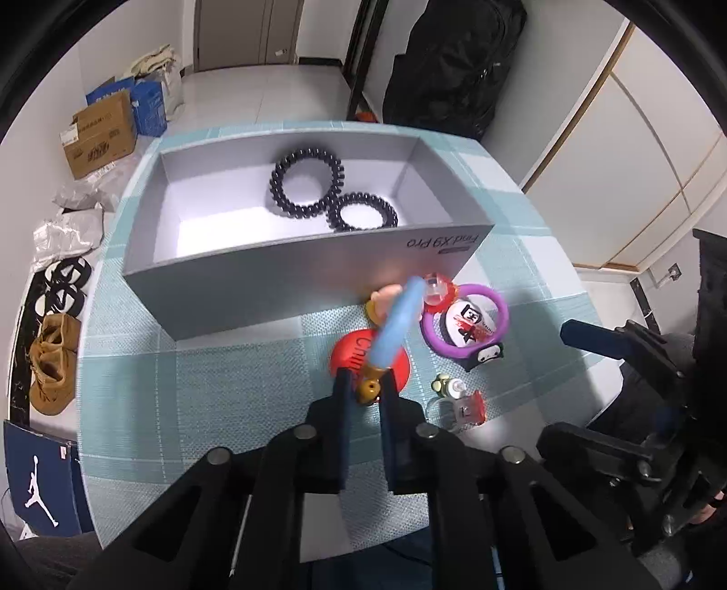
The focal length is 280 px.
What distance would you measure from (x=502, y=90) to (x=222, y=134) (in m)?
0.520

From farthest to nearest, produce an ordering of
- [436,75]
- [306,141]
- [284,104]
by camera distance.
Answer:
1. [284,104]
2. [436,75]
3. [306,141]

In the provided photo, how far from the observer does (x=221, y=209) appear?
0.571 feet

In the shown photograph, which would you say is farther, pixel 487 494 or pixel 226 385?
pixel 226 385

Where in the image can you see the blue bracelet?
(395, 324)

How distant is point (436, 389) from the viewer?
14.9 centimetres

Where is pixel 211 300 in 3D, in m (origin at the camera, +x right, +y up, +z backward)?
(-0.069, 0.004, -0.113)

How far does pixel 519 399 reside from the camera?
0.515 feet

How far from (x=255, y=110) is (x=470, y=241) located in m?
1.442

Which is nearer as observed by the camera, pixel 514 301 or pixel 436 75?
pixel 514 301

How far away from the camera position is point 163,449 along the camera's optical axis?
101 millimetres

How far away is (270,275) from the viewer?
11.5 cm

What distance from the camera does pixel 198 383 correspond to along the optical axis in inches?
4.86

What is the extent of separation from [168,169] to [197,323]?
10.1cm

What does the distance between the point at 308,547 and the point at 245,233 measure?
191mm

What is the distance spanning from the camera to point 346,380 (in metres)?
0.108

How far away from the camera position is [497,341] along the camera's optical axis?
0.156 m

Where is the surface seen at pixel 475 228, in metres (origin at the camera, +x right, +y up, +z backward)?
(0.061, 0.044, -0.137)
